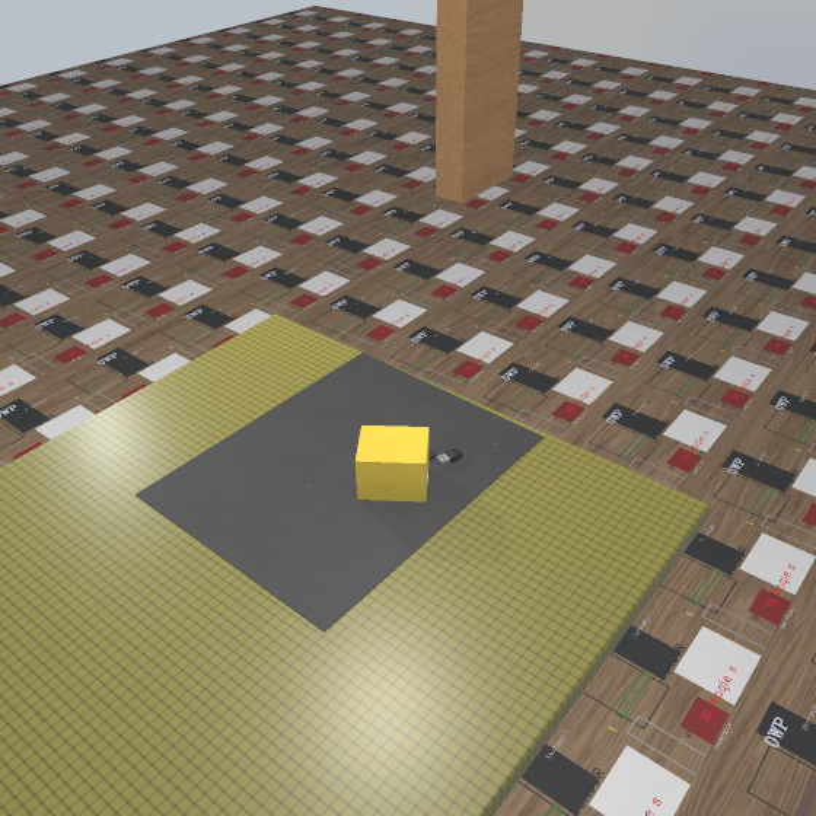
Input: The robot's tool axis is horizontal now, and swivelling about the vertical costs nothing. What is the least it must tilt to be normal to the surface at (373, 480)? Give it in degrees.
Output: 0
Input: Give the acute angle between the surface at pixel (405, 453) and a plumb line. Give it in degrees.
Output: 90
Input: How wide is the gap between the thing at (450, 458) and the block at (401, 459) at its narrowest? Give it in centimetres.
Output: 1.2
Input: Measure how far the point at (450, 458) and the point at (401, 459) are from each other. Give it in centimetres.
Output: 9.6
